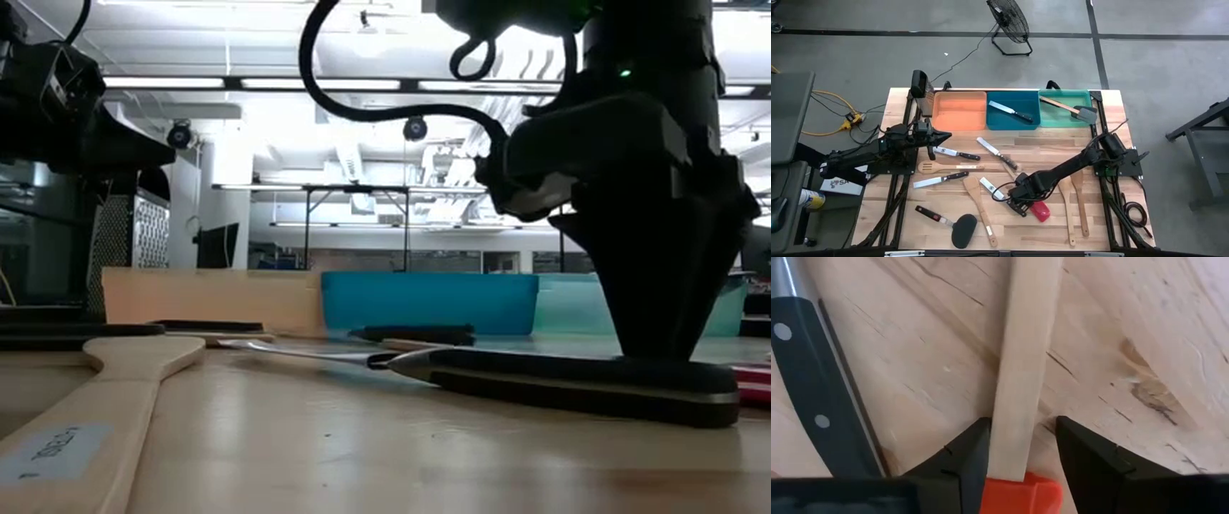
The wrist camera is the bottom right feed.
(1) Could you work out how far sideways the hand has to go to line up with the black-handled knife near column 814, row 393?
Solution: 3.3 in to the left
